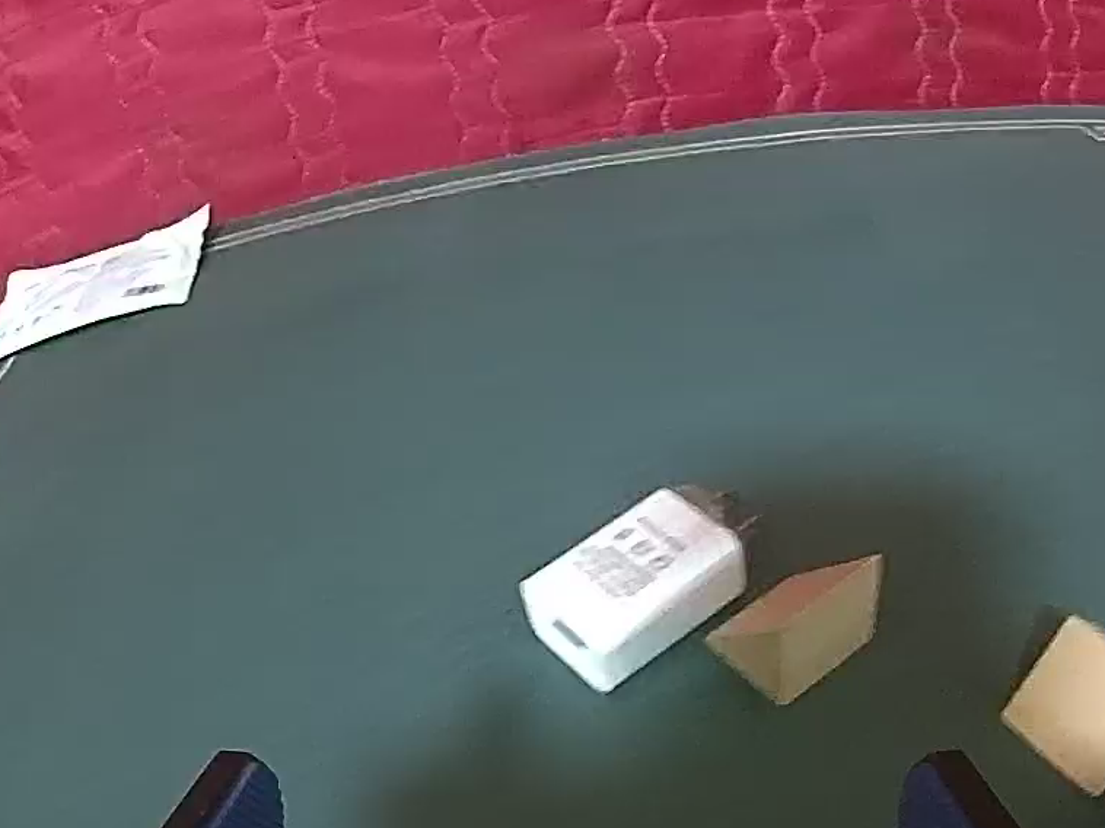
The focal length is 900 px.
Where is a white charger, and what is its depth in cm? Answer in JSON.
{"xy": [629, 586], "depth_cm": 19.5}
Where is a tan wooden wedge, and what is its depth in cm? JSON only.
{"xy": [803, 624], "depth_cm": 18.0}
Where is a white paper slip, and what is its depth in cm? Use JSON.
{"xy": [86, 289], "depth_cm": 43.0}
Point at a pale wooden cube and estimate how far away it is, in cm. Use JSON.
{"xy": [1094, 701], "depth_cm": 16.5}
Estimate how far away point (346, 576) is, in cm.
24.2
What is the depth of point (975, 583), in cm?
21.0
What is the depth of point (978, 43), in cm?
49.5
